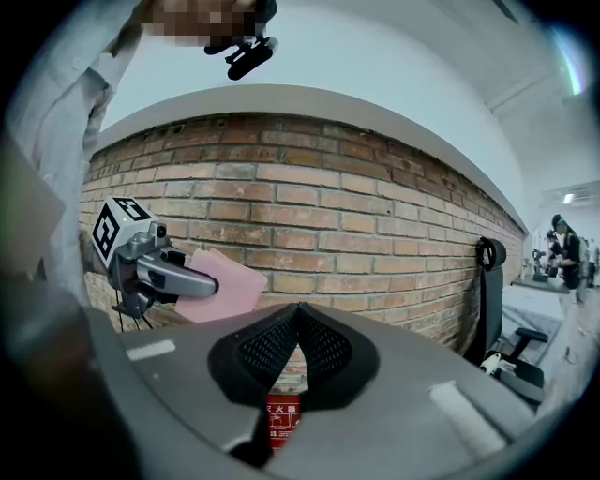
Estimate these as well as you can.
Say how far the spot at pixel (292,115) is from the spot at pixel (359,150).
[A] 25 cm [B] 51 cm [C] 12 cm
Answer:
A
Say how far the cloth at (234,286) is from the brick wall at (327,217).
[A] 62 cm [B] 29 cm
Answer:
B
Say how far the spot at pixel (252,299) is from the spot at pixel (346,164).
[A] 9 cm [B] 43 cm [C] 26 cm [D] 15 cm
Answer:
B
Say how far the spot at pixel (370,183) is from the spot at pixel (191,190).
[A] 188 cm [B] 350 cm [C] 55 cm [D] 101 cm
Answer:
C
How much distance separates the camera from the spot at pixel (252,299)?
[A] 17 cm [B] 12 cm
Answer:
A
Estimate the camera's range to the cloth at (234,286).
[A] 72 cm [B] 34 cm [C] 150 cm [D] 16 cm
Answer:
D
